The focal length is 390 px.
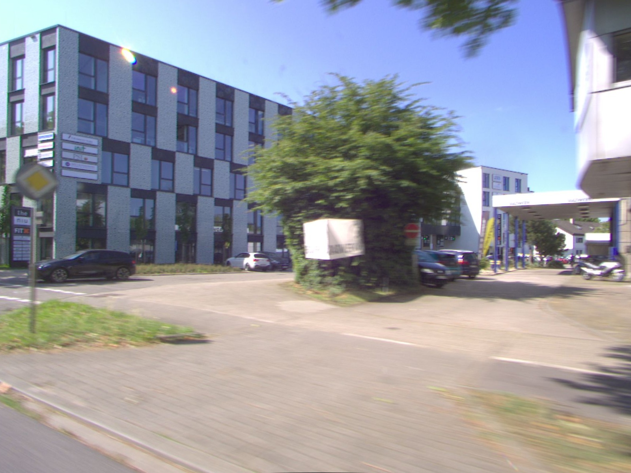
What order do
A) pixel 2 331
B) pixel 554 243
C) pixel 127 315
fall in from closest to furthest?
pixel 2 331 < pixel 127 315 < pixel 554 243

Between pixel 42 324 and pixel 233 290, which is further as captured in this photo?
pixel 233 290

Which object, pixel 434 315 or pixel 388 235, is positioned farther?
pixel 388 235

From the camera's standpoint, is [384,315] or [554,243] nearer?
[384,315]

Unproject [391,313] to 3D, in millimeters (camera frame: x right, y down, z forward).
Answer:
(1912, 1876, 9712)

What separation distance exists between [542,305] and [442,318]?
4.48 metres

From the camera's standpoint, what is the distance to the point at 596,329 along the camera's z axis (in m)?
7.66

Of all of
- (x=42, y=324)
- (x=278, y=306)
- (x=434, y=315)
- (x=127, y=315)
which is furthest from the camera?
(x=278, y=306)

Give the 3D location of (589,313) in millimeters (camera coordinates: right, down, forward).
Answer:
(6887, 1851, 9679)

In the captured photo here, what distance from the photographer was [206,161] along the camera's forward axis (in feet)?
127

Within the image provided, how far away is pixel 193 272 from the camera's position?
82.6 feet

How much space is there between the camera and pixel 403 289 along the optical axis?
14414mm

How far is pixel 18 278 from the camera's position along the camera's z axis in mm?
17638

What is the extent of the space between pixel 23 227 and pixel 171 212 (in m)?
12.5

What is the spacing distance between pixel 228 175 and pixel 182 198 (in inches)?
225

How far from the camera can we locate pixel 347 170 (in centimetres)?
1349

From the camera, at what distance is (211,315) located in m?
8.71

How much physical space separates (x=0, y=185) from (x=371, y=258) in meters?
34.1

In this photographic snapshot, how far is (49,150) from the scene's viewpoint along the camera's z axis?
30.5 m

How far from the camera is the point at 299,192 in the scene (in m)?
14.8

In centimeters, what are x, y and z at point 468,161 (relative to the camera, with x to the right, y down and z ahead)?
(562, -266, 1425)

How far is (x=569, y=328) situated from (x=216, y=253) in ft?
133

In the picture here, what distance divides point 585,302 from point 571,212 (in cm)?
2141
